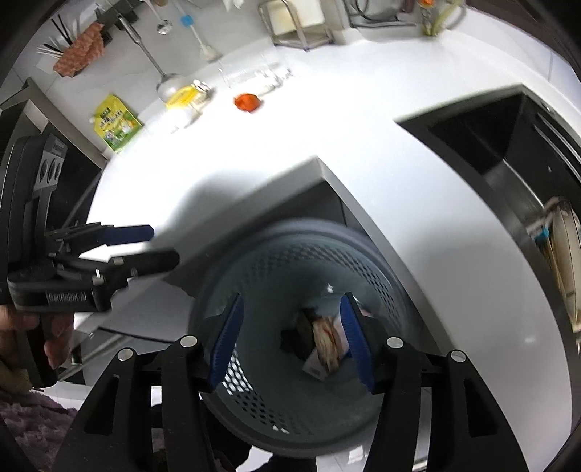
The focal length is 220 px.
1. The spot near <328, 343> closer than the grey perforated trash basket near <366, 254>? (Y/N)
N.
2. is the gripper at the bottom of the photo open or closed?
it's open
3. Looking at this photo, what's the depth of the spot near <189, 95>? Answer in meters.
0.329 metres.
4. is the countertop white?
yes, the countertop is white.
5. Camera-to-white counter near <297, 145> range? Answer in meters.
0.218 metres.
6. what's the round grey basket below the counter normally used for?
holding trash
